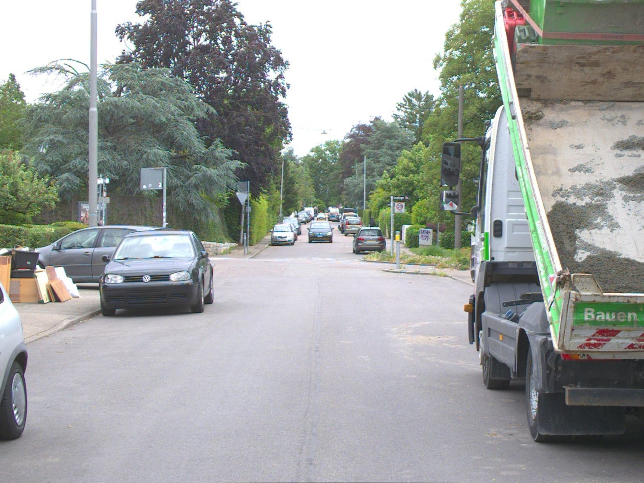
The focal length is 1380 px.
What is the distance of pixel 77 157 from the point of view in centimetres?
6951

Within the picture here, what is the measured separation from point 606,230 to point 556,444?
149cm

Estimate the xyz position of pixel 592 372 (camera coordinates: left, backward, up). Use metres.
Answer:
(-1.63, -8.31, -0.79)

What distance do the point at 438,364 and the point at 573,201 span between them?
574cm

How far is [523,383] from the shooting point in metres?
11.0

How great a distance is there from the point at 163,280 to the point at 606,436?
1465cm

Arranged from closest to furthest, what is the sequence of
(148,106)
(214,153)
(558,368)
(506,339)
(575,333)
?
(575,333) → (558,368) → (506,339) → (148,106) → (214,153)

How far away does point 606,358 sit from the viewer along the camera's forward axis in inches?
312

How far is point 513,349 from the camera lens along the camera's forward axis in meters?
10.9

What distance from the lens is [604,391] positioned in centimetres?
841

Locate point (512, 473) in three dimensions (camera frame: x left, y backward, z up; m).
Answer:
(-1.16, -8.44, -1.41)

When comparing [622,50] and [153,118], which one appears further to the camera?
[153,118]

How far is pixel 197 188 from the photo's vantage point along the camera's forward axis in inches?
2886

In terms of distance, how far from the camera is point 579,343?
302 inches

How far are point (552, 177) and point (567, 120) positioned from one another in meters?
0.89

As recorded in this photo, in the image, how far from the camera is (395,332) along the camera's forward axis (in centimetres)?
1909

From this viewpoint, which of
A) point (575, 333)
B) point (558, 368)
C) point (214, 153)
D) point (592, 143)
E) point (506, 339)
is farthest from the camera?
point (214, 153)

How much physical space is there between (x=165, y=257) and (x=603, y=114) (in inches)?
558

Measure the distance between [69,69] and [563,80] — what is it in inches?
2533

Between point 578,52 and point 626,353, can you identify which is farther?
point 578,52

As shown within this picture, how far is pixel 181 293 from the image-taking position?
22681 millimetres

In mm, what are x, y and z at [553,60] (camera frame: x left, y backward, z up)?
(-1741, -10358, 1350)

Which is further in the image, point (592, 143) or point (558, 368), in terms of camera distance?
point (592, 143)
